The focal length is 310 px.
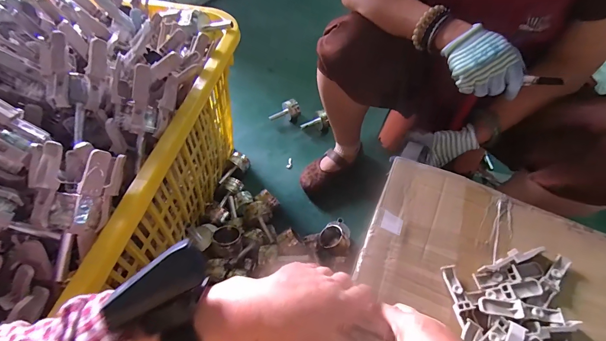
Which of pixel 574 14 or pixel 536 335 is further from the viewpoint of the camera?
pixel 574 14

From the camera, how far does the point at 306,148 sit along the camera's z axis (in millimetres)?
1027

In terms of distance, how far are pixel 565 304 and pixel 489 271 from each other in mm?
98

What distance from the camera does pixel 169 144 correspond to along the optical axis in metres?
0.480

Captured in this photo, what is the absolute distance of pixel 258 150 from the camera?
0.995m

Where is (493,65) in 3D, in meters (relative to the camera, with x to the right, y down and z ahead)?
(0.279, -0.154, 0.458)

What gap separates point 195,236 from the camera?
70.2 centimetres

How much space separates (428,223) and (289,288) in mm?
292

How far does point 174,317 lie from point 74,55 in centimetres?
51.1

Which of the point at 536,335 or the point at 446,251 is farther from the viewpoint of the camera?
the point at 446,251

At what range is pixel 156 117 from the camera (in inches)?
19.54

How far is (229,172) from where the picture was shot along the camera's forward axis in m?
0.918

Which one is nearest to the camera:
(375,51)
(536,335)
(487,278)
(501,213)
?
(536,335)

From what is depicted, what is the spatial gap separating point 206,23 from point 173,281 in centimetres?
61.7

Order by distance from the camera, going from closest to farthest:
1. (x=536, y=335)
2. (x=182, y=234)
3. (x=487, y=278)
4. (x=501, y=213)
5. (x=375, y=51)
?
(x=536, y=335), (x=487, y=278), (x=501, y=213), (x=375, y=51), (x=182, y=234)

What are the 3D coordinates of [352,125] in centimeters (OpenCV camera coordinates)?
(12.5, -11.5, 79.7)

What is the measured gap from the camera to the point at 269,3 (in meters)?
1.644

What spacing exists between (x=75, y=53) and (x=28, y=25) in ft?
0.353

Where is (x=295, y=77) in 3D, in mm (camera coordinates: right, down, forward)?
(-30, -395, 1326)

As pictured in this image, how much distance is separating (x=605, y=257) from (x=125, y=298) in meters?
0.607

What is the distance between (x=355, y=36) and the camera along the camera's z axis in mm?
578

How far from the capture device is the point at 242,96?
1131 mm

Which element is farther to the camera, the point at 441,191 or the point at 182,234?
the point at 182,234
